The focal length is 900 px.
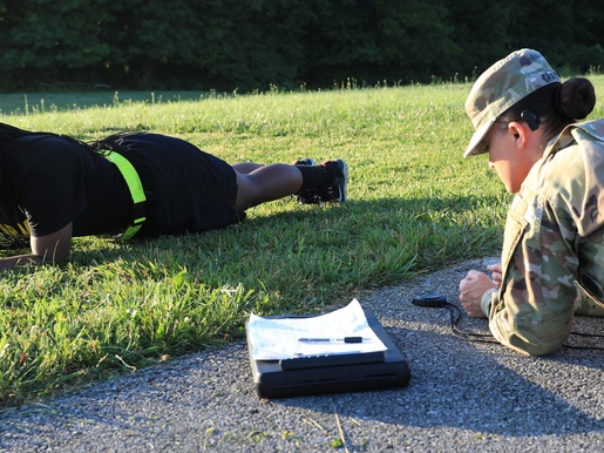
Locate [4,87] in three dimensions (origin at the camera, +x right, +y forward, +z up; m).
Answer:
(-11.76, 36.97, 5.54)

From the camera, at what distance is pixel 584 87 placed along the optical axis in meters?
3.11

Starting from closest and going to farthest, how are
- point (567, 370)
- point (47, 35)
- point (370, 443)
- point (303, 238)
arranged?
1. point (370, 443)
2. point (567, 370)
3. point (303, 238)
4. point (47, 35)

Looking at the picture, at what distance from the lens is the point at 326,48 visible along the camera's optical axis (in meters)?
41.7

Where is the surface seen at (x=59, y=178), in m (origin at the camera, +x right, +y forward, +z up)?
(-1.24, 4.77, 0.25)

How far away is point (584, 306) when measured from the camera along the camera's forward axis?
149 inches

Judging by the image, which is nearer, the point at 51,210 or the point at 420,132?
the point at 51,210

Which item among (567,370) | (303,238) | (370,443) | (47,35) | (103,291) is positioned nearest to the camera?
(370,443)

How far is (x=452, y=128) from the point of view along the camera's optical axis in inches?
418

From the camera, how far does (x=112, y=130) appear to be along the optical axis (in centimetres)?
1156

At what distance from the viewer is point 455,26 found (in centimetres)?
4361

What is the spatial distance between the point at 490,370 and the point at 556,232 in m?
0.61

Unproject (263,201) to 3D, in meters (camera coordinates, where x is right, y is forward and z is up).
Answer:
(-0.26, 6.14, 0.17)

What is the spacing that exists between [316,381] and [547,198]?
1030 millimetres

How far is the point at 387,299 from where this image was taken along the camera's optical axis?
431cm

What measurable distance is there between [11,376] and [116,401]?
420mm

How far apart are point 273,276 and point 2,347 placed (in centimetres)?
139

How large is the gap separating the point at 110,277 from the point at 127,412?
158 cm

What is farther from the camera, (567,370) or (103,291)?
(103,291)

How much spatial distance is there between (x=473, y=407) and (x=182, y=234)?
9.81 ft

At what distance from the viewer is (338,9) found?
134ft

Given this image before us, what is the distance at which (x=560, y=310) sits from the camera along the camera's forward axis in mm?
3187
